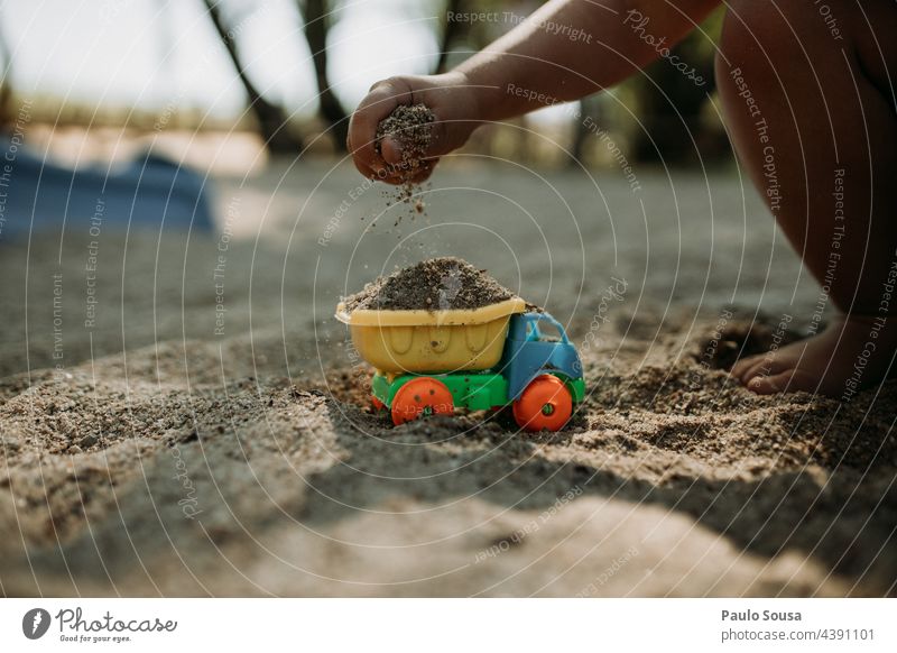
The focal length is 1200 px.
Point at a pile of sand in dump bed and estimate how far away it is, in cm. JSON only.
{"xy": [432, 287], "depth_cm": 77.8}
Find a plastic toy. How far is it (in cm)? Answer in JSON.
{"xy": [469, 362], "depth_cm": 78.2}
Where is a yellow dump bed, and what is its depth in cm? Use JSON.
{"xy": [431, 338], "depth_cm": 76.9}
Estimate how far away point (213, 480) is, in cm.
70.0
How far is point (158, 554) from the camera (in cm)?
65.1
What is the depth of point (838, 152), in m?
0.840
